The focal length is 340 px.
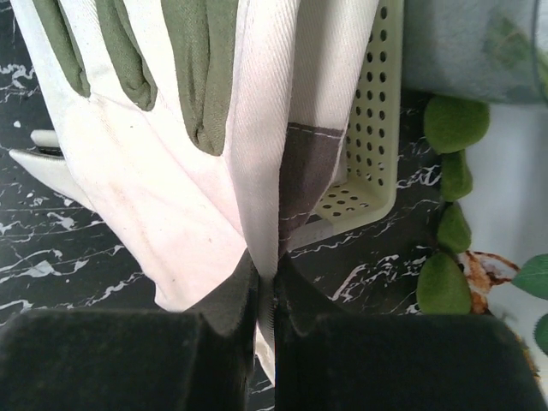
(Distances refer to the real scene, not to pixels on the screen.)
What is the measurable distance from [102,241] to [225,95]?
0.256 m

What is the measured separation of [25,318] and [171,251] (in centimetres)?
14.4

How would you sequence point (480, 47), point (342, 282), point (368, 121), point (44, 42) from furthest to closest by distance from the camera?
point (342, 282) → point (368, 121) → point (480, 47) → point (44, 42)

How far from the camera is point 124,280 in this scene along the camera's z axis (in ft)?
1.041

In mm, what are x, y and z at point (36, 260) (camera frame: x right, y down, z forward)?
(-201, 44, 280)

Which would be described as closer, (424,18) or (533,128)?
(424,18)

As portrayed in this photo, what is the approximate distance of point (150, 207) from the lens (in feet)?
0.525

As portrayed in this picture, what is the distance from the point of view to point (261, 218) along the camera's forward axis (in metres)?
0.095

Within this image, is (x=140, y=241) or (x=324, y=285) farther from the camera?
(x=324, y=285)

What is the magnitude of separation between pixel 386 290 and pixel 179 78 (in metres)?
0.448

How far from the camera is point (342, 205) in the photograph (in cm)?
30.4

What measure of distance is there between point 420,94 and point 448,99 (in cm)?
3.0

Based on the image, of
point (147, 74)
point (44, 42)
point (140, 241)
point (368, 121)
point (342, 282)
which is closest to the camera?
point (147, 74)

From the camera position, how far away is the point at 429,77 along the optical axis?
0.283m

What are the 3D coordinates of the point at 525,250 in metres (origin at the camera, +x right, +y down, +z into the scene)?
(0.302, 0.050, 0.400)

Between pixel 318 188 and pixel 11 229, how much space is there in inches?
10.84

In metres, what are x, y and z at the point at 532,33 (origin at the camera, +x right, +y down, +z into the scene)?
(0.142, -0.097, 0.184)

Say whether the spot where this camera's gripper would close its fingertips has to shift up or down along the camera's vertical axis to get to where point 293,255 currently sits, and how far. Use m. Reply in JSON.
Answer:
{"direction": "down", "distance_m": 0.033}

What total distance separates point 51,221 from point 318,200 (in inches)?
10.14

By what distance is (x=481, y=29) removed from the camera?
0.707ft

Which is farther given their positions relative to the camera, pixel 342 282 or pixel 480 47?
pixel 342 282

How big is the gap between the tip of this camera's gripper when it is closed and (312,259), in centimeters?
25.6

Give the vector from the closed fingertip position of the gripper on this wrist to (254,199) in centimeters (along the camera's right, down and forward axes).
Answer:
(-0.3, -2.2, -5.8)

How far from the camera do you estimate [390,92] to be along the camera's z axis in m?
0.261

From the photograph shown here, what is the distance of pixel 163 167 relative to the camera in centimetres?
13.9

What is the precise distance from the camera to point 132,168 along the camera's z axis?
5.82 inches

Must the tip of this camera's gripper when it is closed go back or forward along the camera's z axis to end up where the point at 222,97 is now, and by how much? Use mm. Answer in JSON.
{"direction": "back", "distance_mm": 58}
